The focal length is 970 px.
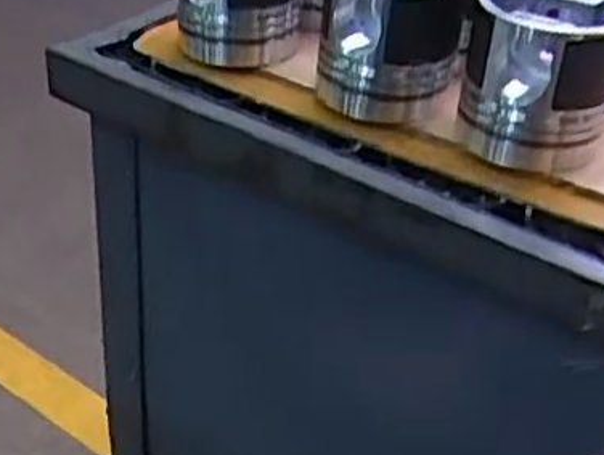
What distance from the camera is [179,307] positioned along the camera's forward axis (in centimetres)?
83.2

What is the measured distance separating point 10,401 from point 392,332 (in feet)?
2.561

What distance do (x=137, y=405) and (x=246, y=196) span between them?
337mm

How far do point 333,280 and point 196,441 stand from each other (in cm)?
29.0

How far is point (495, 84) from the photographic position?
2.120 feet

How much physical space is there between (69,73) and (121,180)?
0.317 feet

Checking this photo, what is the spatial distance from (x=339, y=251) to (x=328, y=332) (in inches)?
4.35

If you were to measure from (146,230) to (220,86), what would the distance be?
14.2 cm

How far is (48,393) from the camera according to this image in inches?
55.81

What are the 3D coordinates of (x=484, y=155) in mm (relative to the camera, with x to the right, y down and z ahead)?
(124, -49, 684)

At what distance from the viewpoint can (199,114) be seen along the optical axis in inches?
27.78

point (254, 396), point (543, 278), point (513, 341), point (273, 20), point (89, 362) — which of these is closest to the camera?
point (543, 278)

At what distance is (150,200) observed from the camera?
30.76 inches

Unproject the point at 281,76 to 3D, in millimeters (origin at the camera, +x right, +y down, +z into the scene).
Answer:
(-16, -115, 755)

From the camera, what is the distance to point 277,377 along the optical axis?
0.842 meters

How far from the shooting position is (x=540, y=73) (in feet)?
2.251

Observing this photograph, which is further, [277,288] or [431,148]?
[277,288]

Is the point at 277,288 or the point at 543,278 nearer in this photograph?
the point at 543,278

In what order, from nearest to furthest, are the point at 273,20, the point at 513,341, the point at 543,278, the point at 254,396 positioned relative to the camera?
the point at 543,278, the point at 513,341, the point at 273,20, the point at 254,396

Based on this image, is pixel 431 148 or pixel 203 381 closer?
pixel 431 148

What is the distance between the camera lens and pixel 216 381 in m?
0.870

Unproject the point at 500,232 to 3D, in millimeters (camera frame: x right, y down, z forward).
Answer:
(122, 4, 613)

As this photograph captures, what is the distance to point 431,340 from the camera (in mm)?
728
